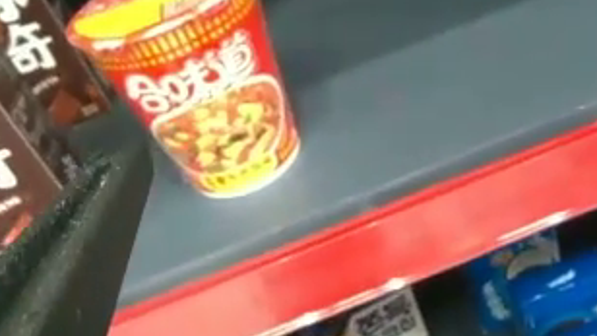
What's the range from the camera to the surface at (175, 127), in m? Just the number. 0.306
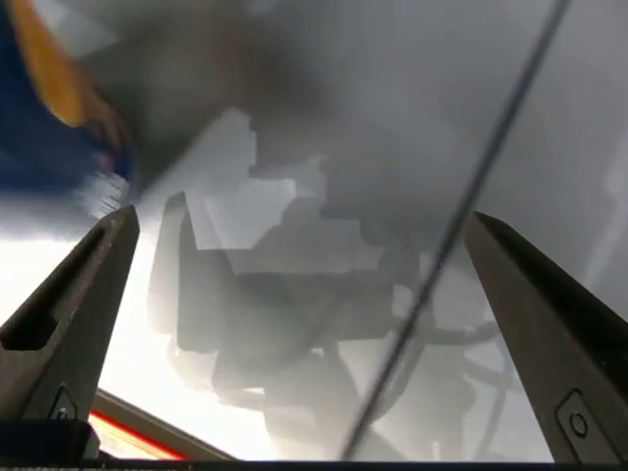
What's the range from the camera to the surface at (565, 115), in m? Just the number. 0.220
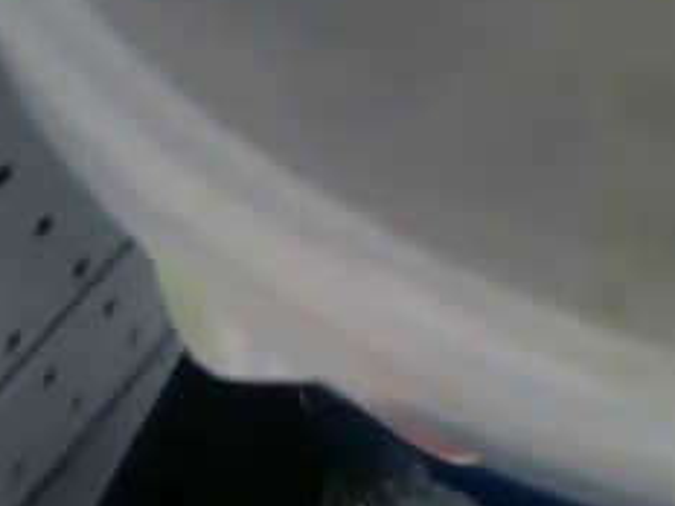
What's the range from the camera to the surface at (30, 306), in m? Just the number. 0.256
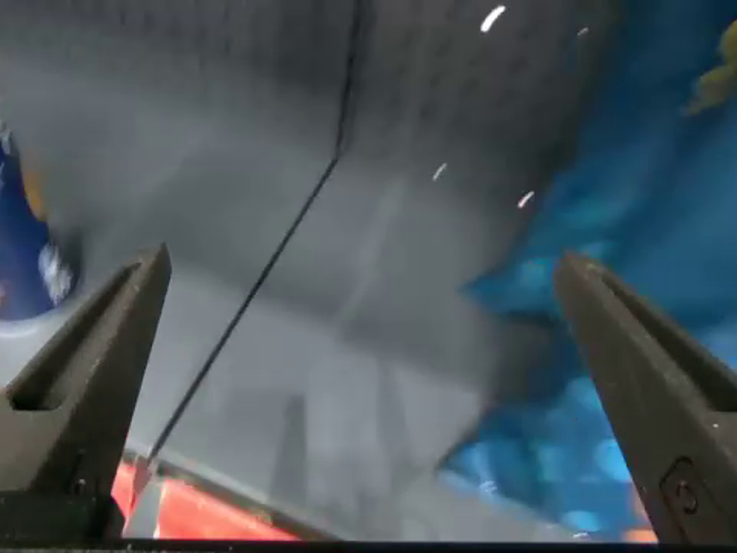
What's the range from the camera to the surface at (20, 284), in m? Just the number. 0.274
